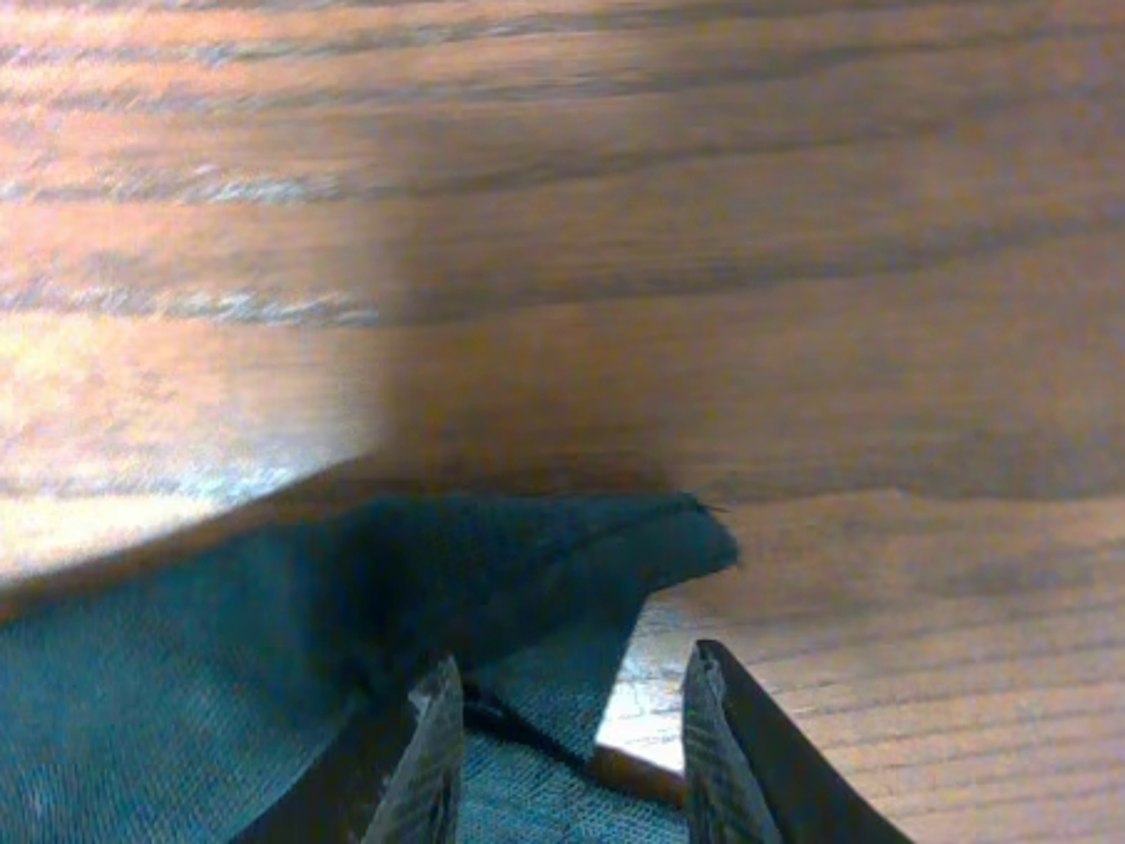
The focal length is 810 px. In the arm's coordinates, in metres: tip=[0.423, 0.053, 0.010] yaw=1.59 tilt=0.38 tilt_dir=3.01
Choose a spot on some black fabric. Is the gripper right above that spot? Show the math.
Black fabric: at (105, 735)
Spot straight below the gripper: (560, 652)
Gap right in the image: about -0.063 m
Gap up in the image: about -0.011 m
Image right, in the arm's axes = (cos(yaw), sin(yaw)) = (cos(1.59), sin(1.59)) = (-0.019, 1.000)
Image up, in the arm's axes = (-sin(yaw), cos(yaw)) = (-1.000, -0.019)
Move = gap right * image right + gap up * image up = -0.063 * (-0.019, 1.000) + (-0.011) * (-1.000, -0.019) = (0.012, -0.063) m
Goal = tip + move = (0.423, 0.053) + (0.012, -0.063) = (0.435, -0.010) m
Length of the move = sqrt(0.012^2 + (-0.063)^2) = 0.064 m
Lined up (within 0.02 m)? 0.064 >= 0.02, so no
